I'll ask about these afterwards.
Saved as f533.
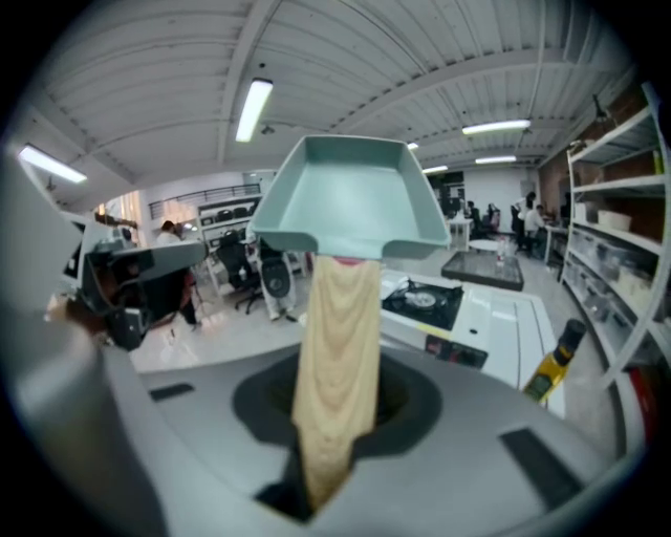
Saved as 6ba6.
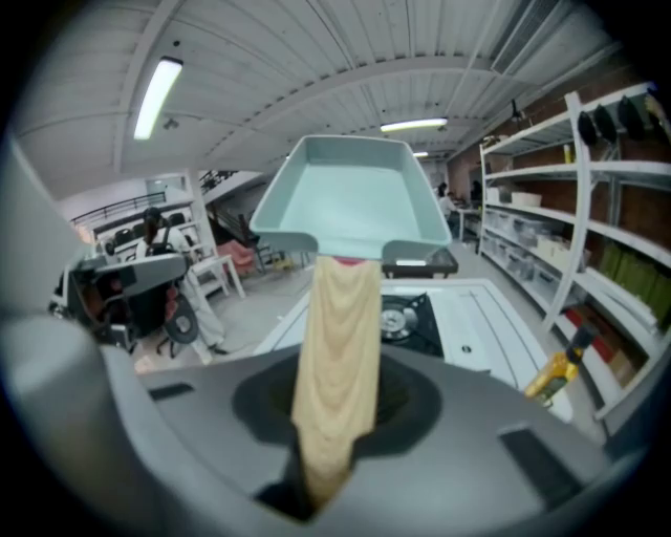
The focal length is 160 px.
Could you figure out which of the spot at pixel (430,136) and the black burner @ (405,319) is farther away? the spot at pixel (430,136)
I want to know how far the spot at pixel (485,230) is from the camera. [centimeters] ~228 cm
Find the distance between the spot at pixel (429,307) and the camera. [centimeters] ~37 cm
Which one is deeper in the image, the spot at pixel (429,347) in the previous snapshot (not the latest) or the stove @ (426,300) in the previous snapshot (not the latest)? the stove @ (426,300) in the previous snapshot (not the latest)
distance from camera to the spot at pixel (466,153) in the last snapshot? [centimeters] ~333 cm
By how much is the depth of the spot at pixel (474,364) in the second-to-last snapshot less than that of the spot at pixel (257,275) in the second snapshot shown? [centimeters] 319 cm
